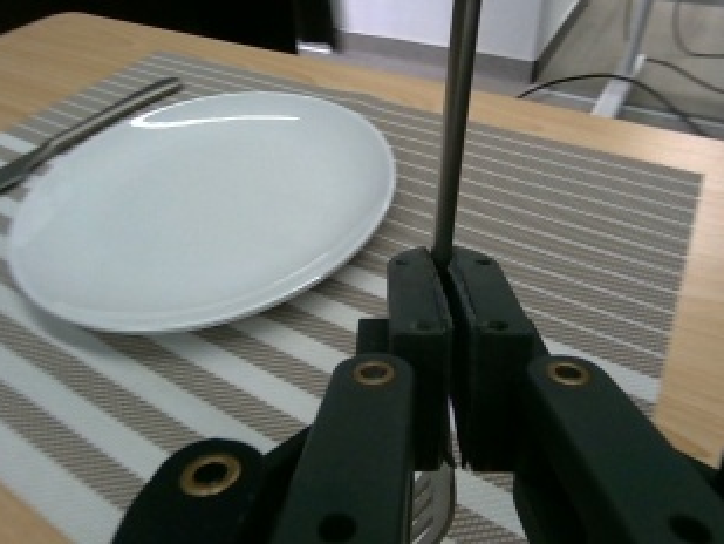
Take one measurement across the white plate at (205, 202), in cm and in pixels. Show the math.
Physical size ≈ 19.6 cm
Edge pixels: (12, 276), (390, 150)
Size in pixels = √((390 − 12)² + (276 − 150)²) = 398 px
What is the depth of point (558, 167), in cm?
30.0
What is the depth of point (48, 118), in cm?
37.8
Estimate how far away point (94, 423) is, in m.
0.198
